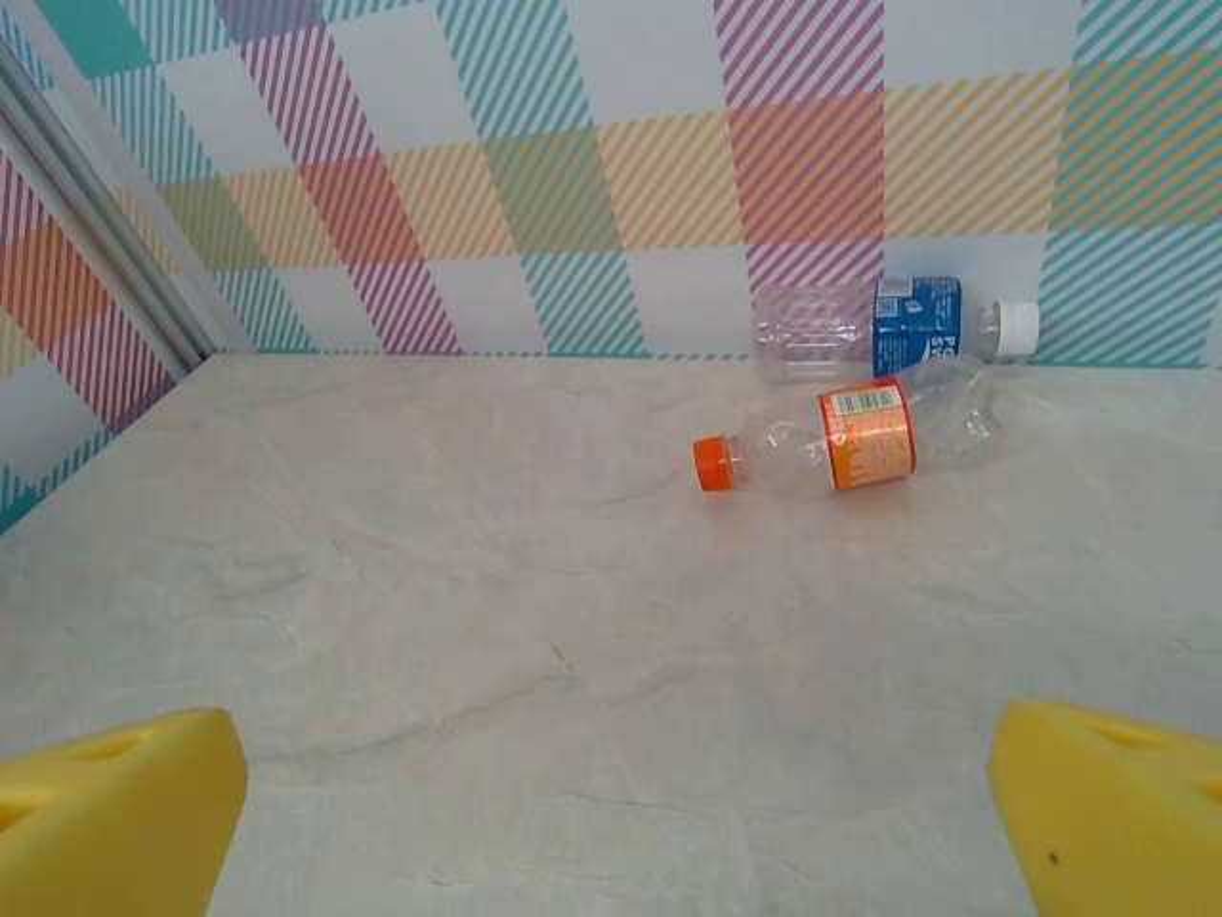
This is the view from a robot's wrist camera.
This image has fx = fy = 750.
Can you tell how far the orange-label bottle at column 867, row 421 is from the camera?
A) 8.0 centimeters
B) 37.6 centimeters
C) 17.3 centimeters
B

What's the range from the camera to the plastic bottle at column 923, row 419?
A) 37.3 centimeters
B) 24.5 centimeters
A

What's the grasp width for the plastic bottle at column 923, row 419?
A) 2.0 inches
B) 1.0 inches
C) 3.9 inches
A

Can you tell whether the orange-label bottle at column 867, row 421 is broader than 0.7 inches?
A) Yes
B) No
A

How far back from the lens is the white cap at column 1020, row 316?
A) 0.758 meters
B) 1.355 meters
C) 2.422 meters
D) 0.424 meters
D

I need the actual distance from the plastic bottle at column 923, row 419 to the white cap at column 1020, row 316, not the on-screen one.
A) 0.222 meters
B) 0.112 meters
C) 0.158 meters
B

